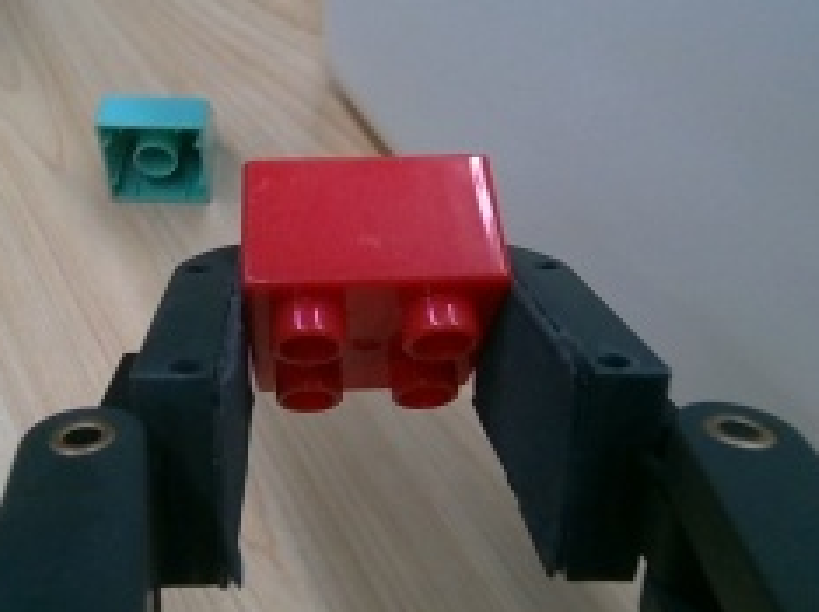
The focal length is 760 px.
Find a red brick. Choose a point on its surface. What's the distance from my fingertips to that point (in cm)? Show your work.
Where the fingertips would meet: pixel (363, 296), depth: about 11.2 cm
Red brick: pixel (365, 278), depth: about 8.9 cm
Ahead = object depth - fingertip depth = 8.9 - 11.2 = -2.3 cm
Right of the fingertips: about -0.2 cm
Down from the fingertips: about -0.3 cm
Distance = sqrt(ahead^2 + right^2 + down^2) = sqrt((-2.3)^2 + (-0.2)^2 + (-0.3)^2) = 2.3 cm
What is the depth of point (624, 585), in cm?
16.9
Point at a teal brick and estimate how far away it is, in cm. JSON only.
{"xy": [159, 148], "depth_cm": 23.6}
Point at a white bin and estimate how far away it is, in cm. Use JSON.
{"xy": [684, 96], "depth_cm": 13.1}
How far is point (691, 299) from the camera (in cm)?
14.8
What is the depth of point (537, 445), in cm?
8.1
